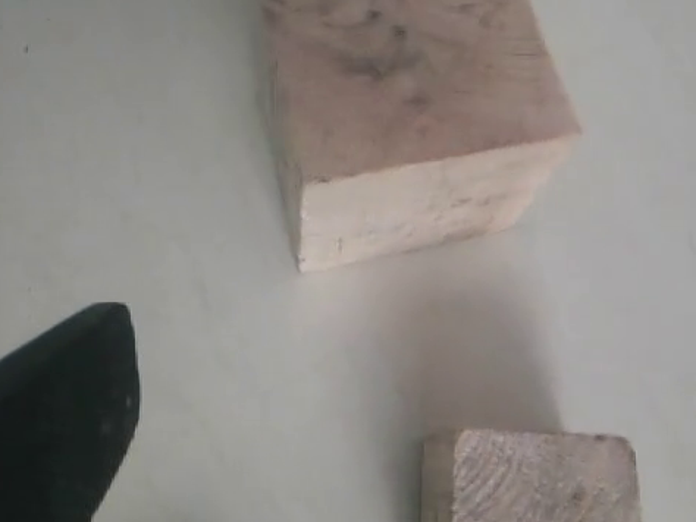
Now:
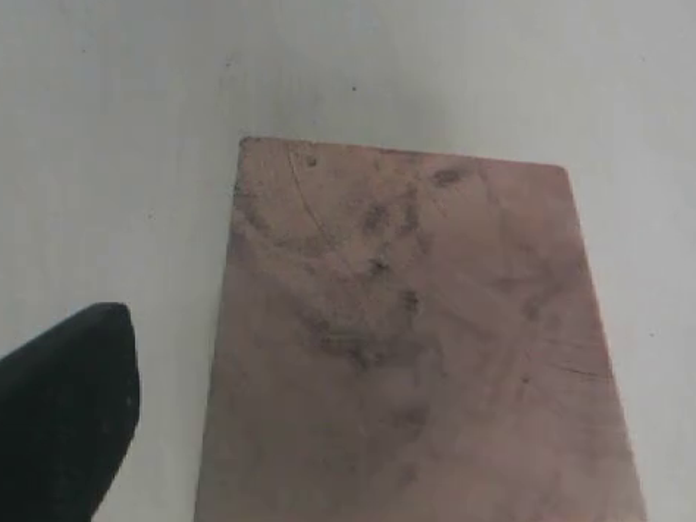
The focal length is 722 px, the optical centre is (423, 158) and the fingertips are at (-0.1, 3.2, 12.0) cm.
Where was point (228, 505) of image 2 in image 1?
[316, 165]
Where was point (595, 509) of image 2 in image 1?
[547, 130]
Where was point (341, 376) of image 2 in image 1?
[366, 85]
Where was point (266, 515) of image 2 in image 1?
[342, 167]
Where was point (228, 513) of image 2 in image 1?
[318, 170]
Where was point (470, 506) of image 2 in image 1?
[467, 142]
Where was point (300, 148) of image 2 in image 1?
out of view
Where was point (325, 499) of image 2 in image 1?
[374, 153]
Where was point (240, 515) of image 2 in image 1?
[326, 169]
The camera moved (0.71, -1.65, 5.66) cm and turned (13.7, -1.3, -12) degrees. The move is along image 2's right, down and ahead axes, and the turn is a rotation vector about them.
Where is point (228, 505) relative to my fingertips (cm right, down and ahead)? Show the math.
In image 1: (316, 165)
Lens distortion: small
With the camera's turn undone = (316, 165) rotated by (-13.7, 1.3, 12) degrees = (312, 318)
Shift in y = 318 - 505 = -187 px
Pixels from centre = 318 - 158 = 160 px
Depth = (focal length * move down - pixels from centre * move ahead) / shift = (722 * (-1.65) - 160 * 5.66) / (-187) = (-1191.3 - 905.6) / (-187) = -2096.9 / (-187) = 11.2 cm
Right of the camera = (x - centre x) * depth / focal length = (228 - 423) * 11.2 / 722 = -3.0 cm
Down from the camera = (y - centre y) * depth / focal length = (505 - 158) * 11.2 / 722 = 5.4 cm
From the fingertips = (right, down, depth) - fingertips = (-3.0, 5.4, 11.2) - (-0.1, 3.2, 12.0) = (-2.9, 2.2, -0.8) cm
Would the fingertips close on that exact spot? maybe
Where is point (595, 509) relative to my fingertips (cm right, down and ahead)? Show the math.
In image 1: (547, 130)
Lens distortion: small
With the camera's turn undone = (547, 130) rotated by (-13.7, 1.3, 12) degrees = (552, 333)
Shift in y = 333 - 509 = -176 px
Pixels from centre = 333 - 158 = 175 px
Depth = (focal length * move down - pixels from centre * move ahead) / shift = (722 * (-1.65) - 175 * 5.66) / (-176) = (-1191.3 - 990.5) / (-176) = -2181.8 / (-176) = 12.4 cm
Right of the camera = (x - centre x) * depth / focal length = (595 - 423) * 12.4 / 722 = 3.0 cm
Down from the camera = (y - centre y) * depth / focal length = (509 - 158) * 12.4 / 722 = 6.0 cm
From the fingertips = (right, down, depth) - fingertips = (3.0, 6.0, 12.4) - (-0.1, 3.2, 12.0) = (3.1, 2.8, 0.4) cm
Would the fingertips close on that exact spot? no
